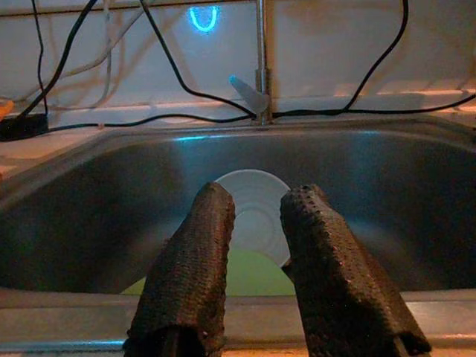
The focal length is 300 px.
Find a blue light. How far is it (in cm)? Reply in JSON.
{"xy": [195, 18], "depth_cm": 50.0}
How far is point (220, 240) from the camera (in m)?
0.073
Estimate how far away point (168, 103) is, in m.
0.557
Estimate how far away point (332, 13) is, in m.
0.486
